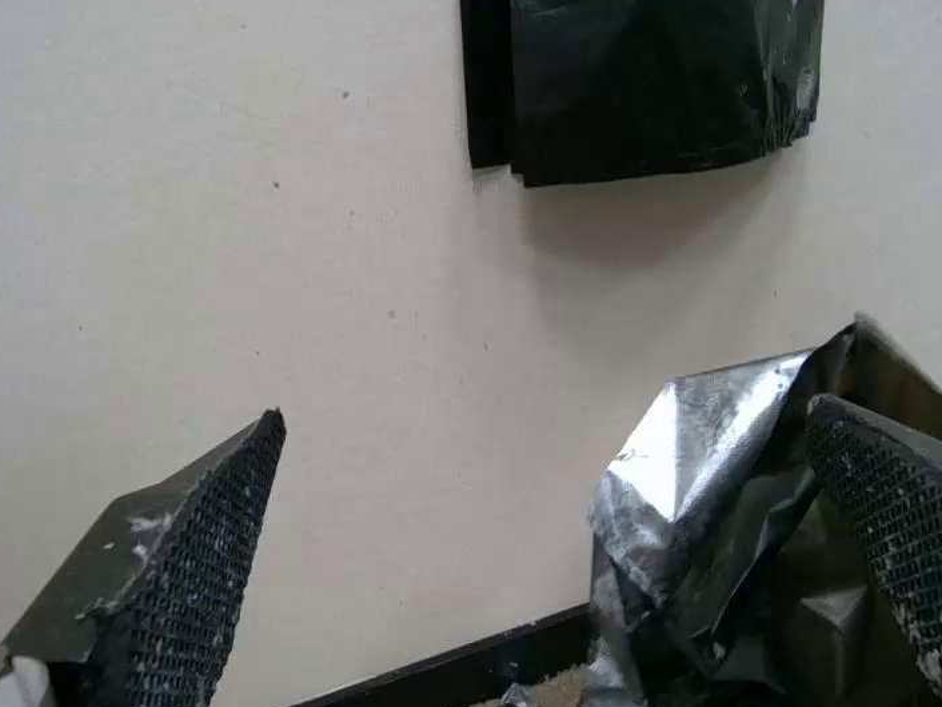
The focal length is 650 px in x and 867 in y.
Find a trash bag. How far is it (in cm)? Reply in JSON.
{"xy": [642, 18], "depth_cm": 45.0}
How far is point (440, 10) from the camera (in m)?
0.491
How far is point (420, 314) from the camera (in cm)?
55.6
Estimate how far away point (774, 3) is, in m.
0.479
